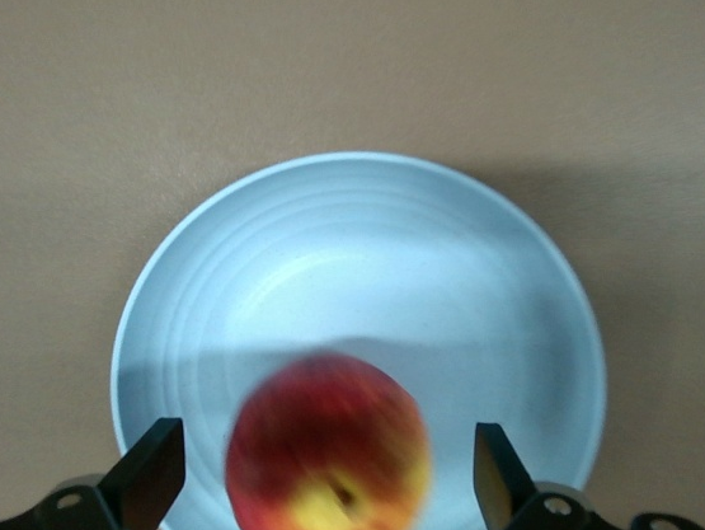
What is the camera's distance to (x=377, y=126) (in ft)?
0.687

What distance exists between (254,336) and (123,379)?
0.182ft

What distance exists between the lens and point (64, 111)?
21.2 centimetres

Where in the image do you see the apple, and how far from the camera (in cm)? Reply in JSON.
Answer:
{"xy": [329, 456], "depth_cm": 15.6}

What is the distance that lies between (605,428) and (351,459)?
139 millimetres

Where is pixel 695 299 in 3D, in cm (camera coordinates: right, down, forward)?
(15.5, 1.5, 21.7)

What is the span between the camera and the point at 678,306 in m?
0.218

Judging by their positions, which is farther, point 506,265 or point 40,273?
point 40,273

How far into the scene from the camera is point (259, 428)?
15.8 centimetres

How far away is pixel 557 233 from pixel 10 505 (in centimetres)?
28.8

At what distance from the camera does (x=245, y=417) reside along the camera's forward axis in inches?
6.38

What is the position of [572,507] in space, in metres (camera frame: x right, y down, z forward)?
(0.047, 0.052, 0.103)

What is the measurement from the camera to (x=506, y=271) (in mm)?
202

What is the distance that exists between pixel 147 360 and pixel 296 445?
8.7 centimetres

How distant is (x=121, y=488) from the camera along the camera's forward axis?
116 mm

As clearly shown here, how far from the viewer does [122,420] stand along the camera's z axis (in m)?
0.202
